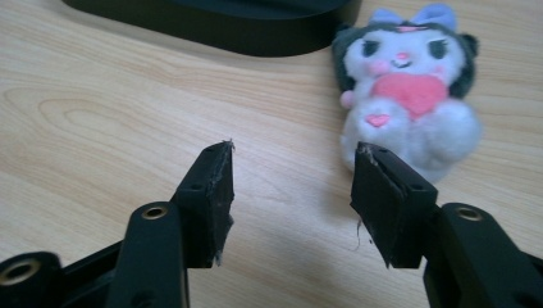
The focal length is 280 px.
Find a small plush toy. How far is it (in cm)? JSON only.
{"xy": [404, 63], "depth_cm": 13.3}
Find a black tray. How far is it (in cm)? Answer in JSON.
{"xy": [260, 28], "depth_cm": 18.4}
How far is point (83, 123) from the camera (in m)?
0.170
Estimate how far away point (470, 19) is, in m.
0.229
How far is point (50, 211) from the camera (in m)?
0.140
